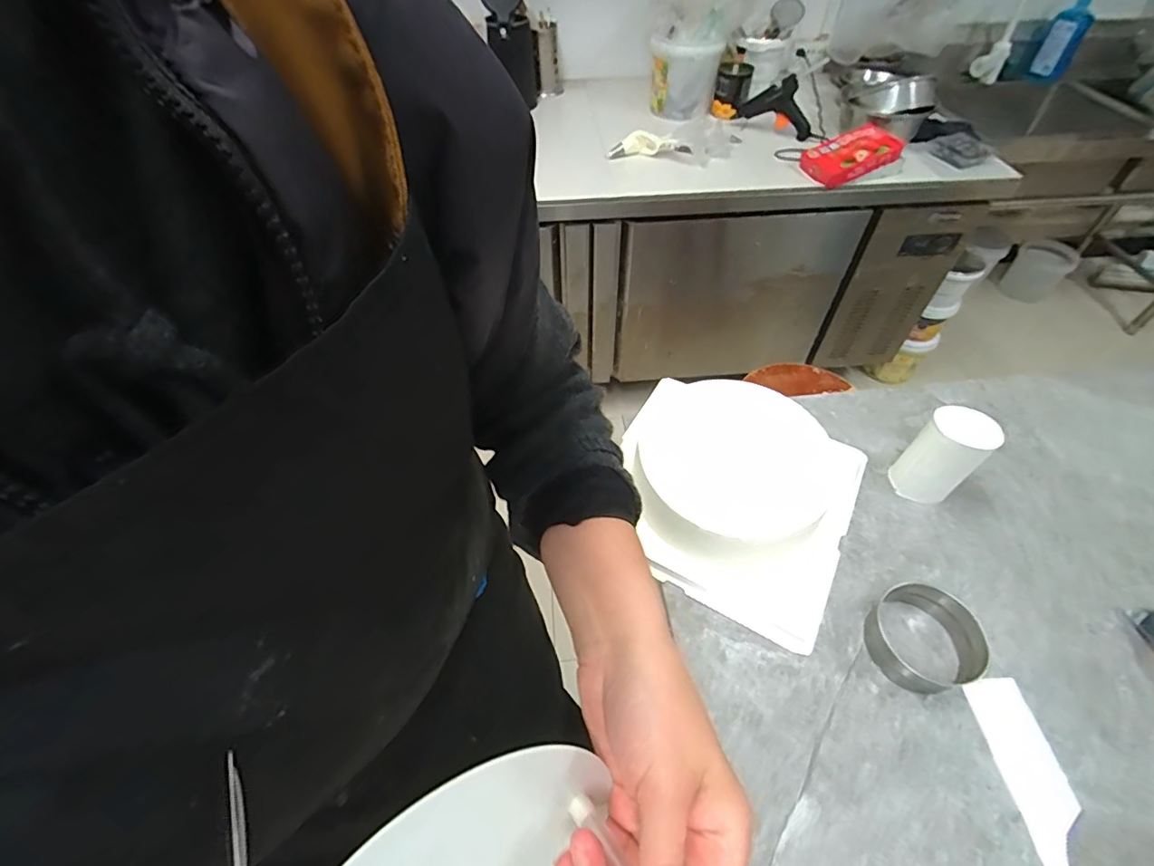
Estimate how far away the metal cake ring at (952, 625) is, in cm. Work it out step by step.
Opposite edges: (863, 638), (986, 638)
Actual span: about 13.6 cm
Span in pixels = 986 - 863 = 123 px
Focal length: about 520 px
Distance = focal length * actual span / span in pixels = 520 * 13.6 / 123 = 57.5 cm
